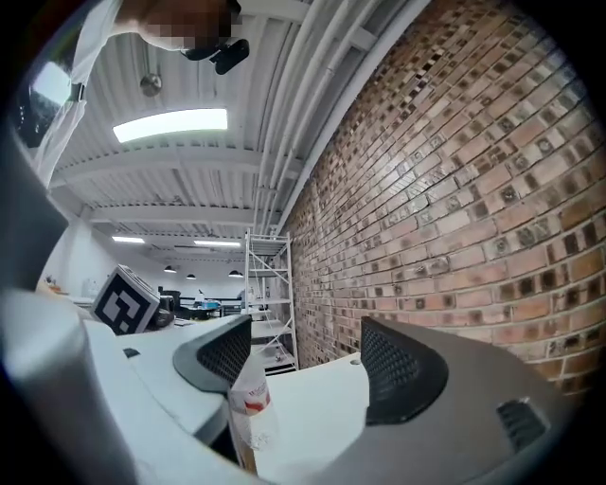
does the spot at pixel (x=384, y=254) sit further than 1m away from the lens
No.
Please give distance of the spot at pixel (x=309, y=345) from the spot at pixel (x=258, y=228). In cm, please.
Around 264.0cm.
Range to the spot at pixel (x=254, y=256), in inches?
Around 70.8in.
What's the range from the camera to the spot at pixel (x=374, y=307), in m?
Around 0.635m.
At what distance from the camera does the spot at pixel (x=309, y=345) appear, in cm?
Around 131.1cm.
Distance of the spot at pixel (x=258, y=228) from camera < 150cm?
No.
